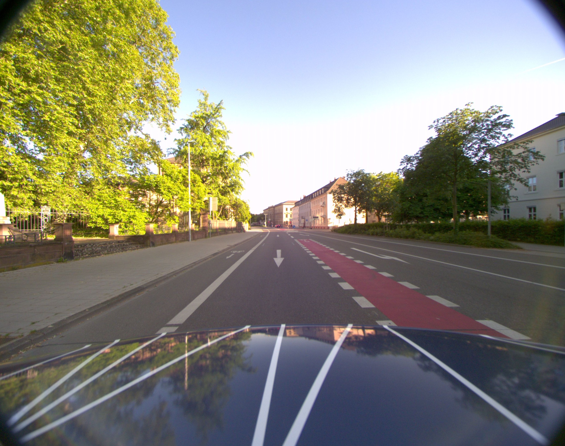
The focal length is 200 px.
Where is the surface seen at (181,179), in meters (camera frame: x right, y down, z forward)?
(-8.64, -3.89, 16.84)

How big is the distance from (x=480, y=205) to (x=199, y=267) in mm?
31610

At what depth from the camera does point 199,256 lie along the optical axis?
10106 millimetres

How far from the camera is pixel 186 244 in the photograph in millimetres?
15747

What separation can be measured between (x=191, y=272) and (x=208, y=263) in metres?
1.66

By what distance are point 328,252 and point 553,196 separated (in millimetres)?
34539

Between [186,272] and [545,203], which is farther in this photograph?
[545,203]

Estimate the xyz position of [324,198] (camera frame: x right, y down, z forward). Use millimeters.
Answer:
(13038, -8443, 63858)

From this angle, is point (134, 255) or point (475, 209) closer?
point (134, 255)

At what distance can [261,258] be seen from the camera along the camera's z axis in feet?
32.1

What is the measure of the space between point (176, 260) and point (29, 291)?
14.0 ft

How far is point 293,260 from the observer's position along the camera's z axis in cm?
901

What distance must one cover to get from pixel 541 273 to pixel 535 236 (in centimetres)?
1275

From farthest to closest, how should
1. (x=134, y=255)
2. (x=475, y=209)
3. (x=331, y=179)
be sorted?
1. (x=331, y=179)
2. (x=475, y=209)
3. (x=134, y=255)

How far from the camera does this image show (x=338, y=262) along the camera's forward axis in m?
8.23

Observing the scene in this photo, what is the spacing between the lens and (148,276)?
627 cm

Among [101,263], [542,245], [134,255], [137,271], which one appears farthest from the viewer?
[542,245]

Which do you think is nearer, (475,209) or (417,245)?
(417,245)

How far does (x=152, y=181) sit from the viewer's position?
628 inches

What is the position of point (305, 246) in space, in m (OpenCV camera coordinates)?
(1.54, 1.53, 14.13)

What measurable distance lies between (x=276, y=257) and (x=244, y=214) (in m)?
32.3

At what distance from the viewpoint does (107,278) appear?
594 centimetres

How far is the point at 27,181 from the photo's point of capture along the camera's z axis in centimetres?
1585
